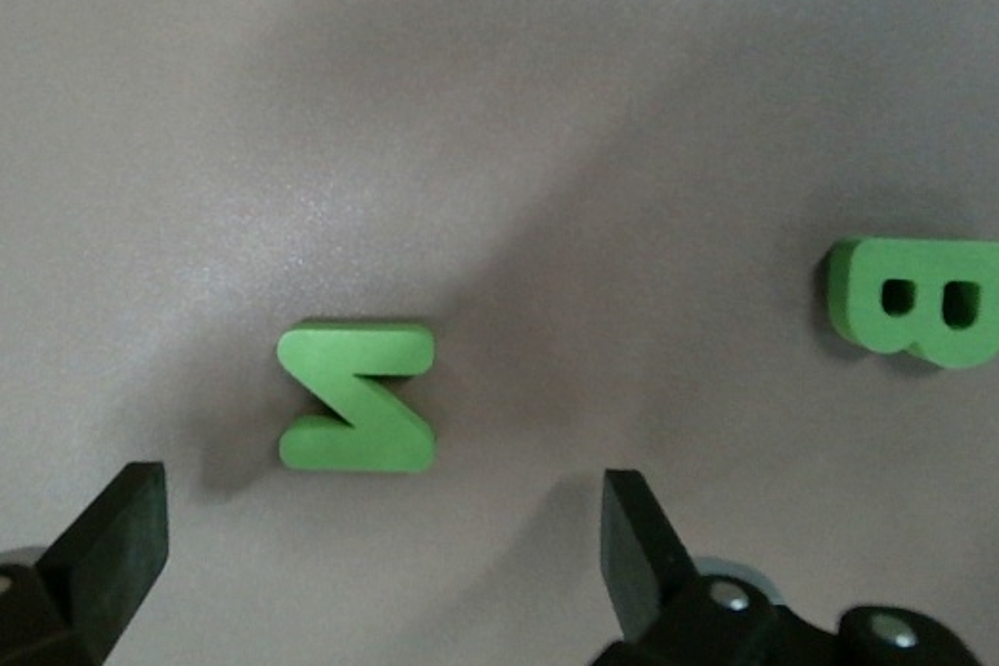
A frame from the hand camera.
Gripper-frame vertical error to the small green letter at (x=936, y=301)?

That's 4.9 cm up, gripper frame.

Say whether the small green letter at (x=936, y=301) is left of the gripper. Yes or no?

no

